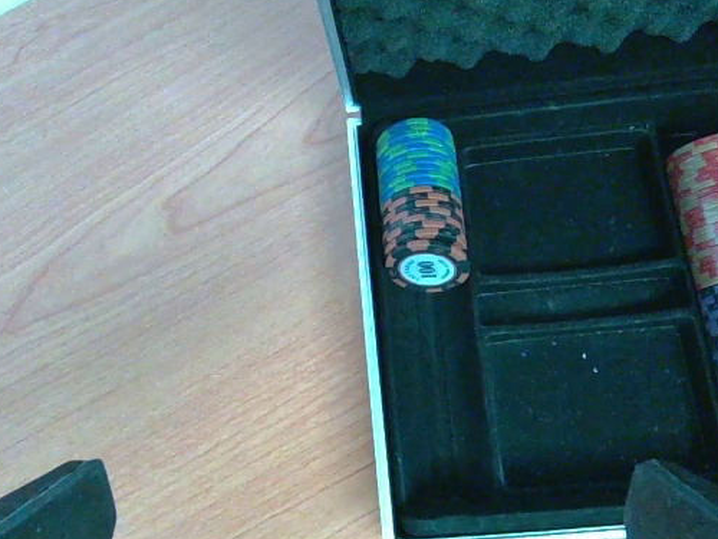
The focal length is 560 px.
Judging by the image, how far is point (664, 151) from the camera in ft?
0.93

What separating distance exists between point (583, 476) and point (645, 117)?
176 mm

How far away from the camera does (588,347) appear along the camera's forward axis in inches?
10.52

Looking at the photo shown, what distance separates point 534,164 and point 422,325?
0.11m

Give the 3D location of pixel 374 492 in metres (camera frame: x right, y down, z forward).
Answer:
(0.007, 0.105, 0.261)

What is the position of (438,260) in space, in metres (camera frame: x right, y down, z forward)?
(0.037, -0.004, 0.260)

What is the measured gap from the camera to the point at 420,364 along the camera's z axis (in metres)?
0.27

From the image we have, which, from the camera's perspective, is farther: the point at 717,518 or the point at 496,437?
the point at 496,437

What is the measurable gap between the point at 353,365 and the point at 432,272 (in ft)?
0.20

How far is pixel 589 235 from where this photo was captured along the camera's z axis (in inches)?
11.30

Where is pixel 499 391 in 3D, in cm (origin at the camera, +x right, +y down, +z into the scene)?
(6.7, 5.8, 26.5)

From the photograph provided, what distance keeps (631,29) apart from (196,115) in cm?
23.7

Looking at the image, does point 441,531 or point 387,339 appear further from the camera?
point 387,339

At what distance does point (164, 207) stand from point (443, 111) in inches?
6.44

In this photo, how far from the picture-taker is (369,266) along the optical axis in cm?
26.6

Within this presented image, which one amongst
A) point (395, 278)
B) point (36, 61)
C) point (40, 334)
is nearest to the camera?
point (395, 278)

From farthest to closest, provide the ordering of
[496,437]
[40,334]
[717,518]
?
[40,334] → [496,437] → [717,518]

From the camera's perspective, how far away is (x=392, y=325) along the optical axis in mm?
270

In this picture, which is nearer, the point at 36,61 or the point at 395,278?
the point at 395,278

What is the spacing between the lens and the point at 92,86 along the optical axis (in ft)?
1.16

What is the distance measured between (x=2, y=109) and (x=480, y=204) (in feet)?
0.99

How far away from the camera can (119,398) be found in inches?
11.38

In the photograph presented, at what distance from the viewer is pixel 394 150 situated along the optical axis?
27.3cm
